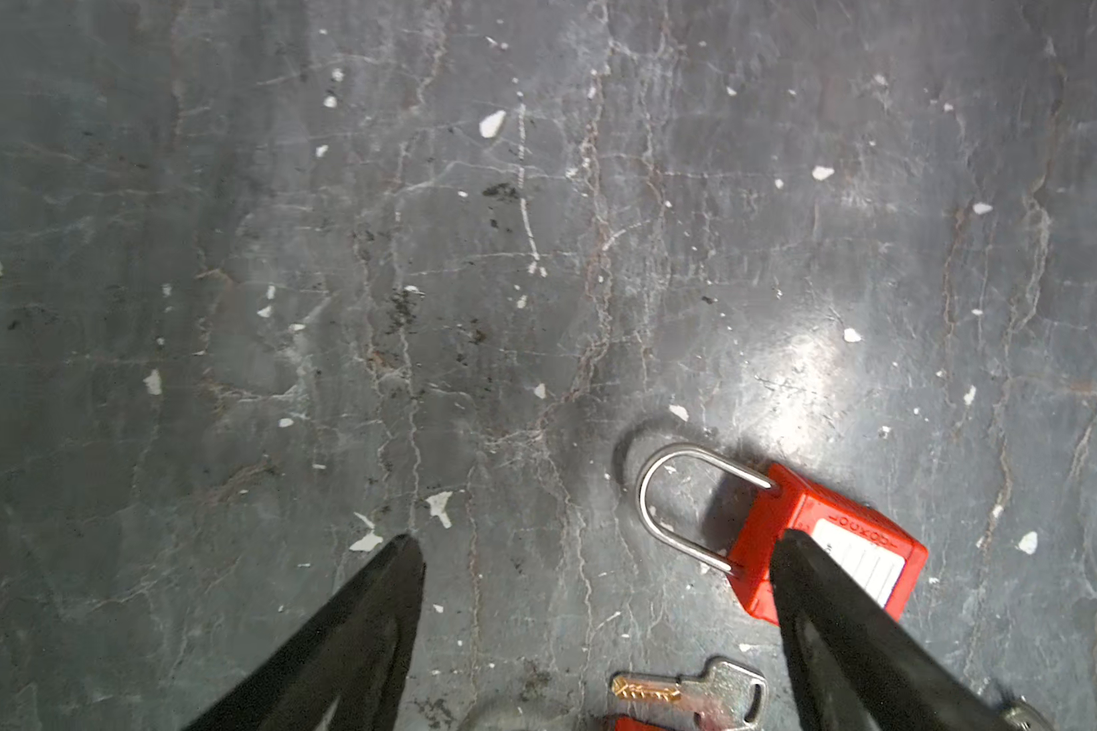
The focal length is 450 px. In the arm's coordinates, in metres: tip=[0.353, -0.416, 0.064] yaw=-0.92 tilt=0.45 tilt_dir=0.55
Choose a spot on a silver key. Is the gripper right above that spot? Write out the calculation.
Silver key: pixel (726, 699)
Where the gripper would land: (585, 474)
Offset right in the image ≈ 0.047 m
Offset up in the image ≈ -0.074 m
Image right, in the arm's axes = (cos(yaw), sin(yaw)) = (cos(-0.92), sin(-0.92)) = (0.606, -0.796)
Image up, in the arm's axes = (-sin(yaw), cos(yaw)) = (0.796, 0.606)
Move = offset right · image right + offset up · image up = 0.047 · (0.606, -0.796) + (-0.074) · (0.796, 0.606) = (-0.030, -0.082) m
Target = tip + move = (0.353, -0.416) + (-0.030, -0.082) = (0.323, -0.498) m
Length of the move = √((-0.030)² + (-0.082)²) = 0.087 m
Lined up (within 0.02 m)? 0.087 ≥ 0.02, so no
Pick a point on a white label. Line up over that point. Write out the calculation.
White label: pixel (873, 565)
Where the gripper would land: (585, 474)
Offset right in the image ≈ 0.083 m
Offset up in the image ≈ -0.021 m
Image right, in the arm's axes = (cos(yaw), sin(yaw)) = (cos(-0.92), sin(-0.92)) = (0.606, -0.796)
Image up, in the arm's axes = (-sin(yaw), cos(yaw)) = (0.796, 0.606)
Move = offset right · image right + offset up · image up = 0.083 · (0.606, -0.796) + (-0.021) · (0.796, 0.606) = (0.034, -0.079) m
Target = tip + move = (0.353, -0.416) + (0.034, -0.079) = (0.387, -0.495) m
Length of the move = √(0.034² + (-0.079)²) = 0.086 m
Already lined up (within 0.02 m)? 0.086 ≥ 0.02, so no
